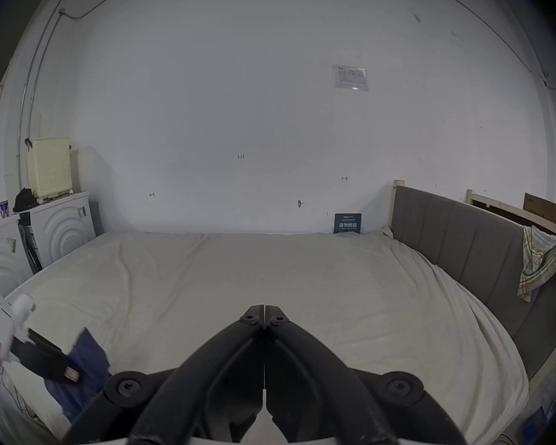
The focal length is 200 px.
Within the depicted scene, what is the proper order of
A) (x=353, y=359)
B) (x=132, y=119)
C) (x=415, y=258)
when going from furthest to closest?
(x=132, y=119), (x=415, y=258), (x=353, y=359)

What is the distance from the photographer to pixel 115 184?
112.7cm

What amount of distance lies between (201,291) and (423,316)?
707 mm

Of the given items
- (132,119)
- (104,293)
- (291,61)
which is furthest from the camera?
(132,119)

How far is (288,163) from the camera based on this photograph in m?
1.10

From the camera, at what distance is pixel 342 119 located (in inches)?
40.43

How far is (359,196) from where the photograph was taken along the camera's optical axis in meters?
1.16

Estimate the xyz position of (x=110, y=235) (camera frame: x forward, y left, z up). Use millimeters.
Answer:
(1043, 1179, -88)

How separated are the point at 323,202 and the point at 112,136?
1604 millimetres

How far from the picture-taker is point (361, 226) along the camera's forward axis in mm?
1203

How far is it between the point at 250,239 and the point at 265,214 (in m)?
0.21

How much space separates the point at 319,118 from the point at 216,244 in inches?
36.02

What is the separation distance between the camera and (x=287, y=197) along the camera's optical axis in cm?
115.9

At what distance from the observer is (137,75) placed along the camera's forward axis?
0.90m

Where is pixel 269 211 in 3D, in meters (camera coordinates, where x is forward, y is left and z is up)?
(1.182, 0.054, 0.065)

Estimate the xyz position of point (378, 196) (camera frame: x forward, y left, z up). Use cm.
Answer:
(115.1, -64.2, 16.5)

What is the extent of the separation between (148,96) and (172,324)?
1389mm

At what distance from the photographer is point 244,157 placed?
3.592ft

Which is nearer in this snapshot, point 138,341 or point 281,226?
point 138,341

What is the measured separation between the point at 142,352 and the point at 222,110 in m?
1.20

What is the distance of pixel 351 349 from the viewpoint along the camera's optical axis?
38.5 cm

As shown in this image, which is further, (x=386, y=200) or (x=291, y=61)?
(x=386, y=200)

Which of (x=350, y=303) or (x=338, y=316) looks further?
(x=350, y=303)
